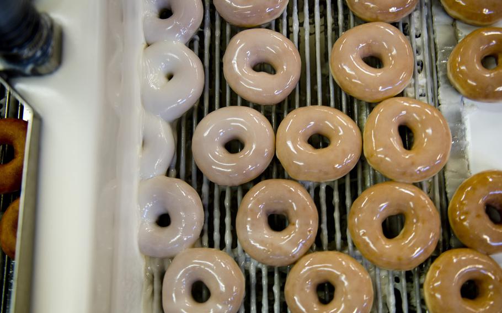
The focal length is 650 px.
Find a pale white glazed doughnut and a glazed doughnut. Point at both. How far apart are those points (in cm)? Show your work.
Pale white glazed doughnut: pixel (227, 133), depth: about 66.0 cm
Glazed doughnut: pixel (411, 232), depth: about 63.6 cm
Gap across the image: about 20.6 cm
Depth gap = 66.0 - 63.6 = 2.4 cm
Total distance = sqrt(gap across the image^2 + depth gap^2) = sqrt(20.6^2 + 2.4^2) = 20.7 cm
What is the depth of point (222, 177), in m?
0.653
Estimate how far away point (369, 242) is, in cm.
63.4
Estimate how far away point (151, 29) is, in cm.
68.3
